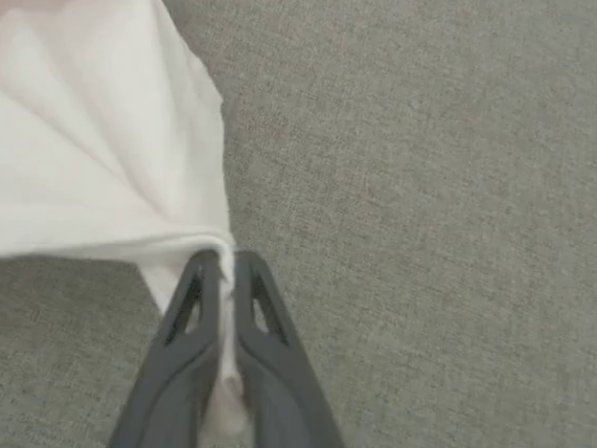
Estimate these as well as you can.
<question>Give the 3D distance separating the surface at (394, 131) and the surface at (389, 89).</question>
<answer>about 2.0 centimetres</answer>
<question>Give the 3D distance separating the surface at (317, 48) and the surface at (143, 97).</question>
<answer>about 9.3 centimetres</answer>
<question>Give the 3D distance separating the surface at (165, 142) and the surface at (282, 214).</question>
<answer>about 5.6 centimetres</answer>
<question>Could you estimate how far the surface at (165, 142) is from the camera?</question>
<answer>about 13.4 centimetres</answer>
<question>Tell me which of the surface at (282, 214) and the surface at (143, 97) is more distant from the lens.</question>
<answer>the surface at (282, 214)</answer>
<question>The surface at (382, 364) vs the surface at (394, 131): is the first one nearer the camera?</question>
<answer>yes</answer>
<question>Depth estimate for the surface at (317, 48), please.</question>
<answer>about 21.0 centimetres</answer>
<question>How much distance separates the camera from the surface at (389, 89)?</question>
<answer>about 21.4 centimetres</answer>
